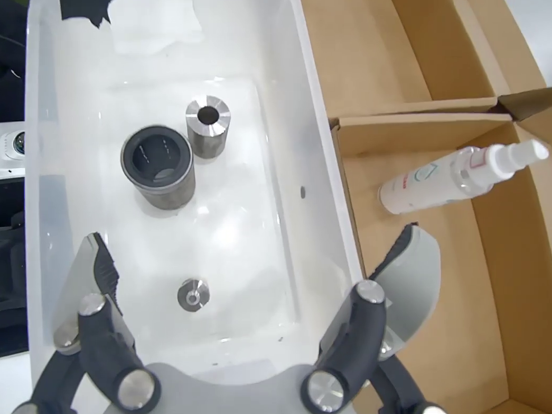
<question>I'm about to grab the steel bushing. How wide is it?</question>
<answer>3 cm</answer>
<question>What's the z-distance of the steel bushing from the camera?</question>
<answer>21 cm</answer>
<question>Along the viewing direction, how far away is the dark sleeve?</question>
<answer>22 cm</answer>
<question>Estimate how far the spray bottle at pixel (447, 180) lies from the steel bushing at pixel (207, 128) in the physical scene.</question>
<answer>20 cm</answer>
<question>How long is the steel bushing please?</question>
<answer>5 cm</answer>
